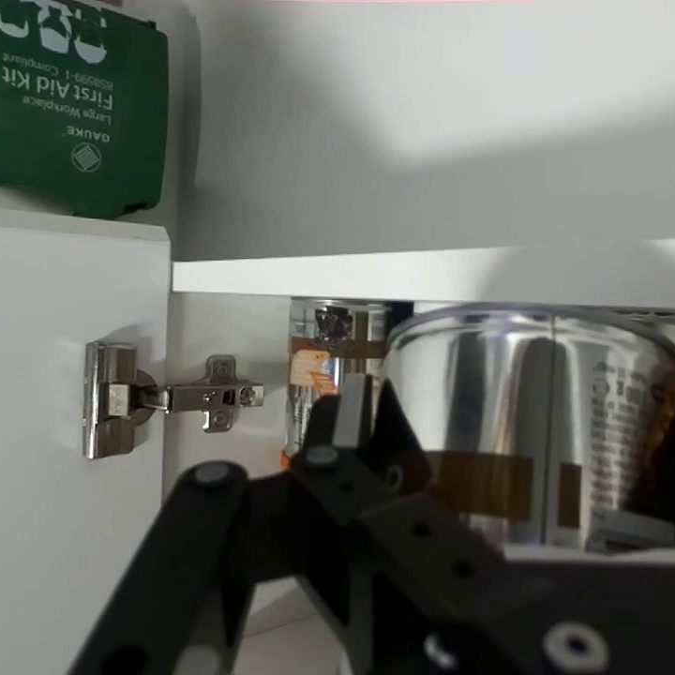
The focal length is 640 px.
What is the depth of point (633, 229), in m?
0.45
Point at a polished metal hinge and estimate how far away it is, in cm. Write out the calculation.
Position in the image: (124, 395)
Edges: (84, 400), (262, 405)
Apparent size = √((262 - 84)² + (405 - 400)²) = 178 px
Actual size ≈ 11.1 cm
Distance from the camera = focal length · actual size / apparent size = 640 · 11.1 / 178 = 39.9 cm
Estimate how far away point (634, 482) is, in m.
0.13
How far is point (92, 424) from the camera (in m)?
0.37
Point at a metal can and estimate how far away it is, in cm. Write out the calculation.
Position in the image: (536, 387)
Edges: (410, 426), (665, 430)
Apparent size = √((665 - 410)² + (430 - 426)²) = 255 px
Actual size ≈ 5.6 cm
Distance from the camera = focal length · actual size / apparent size = 640 · 5.6 / 255 = 14.1 cm
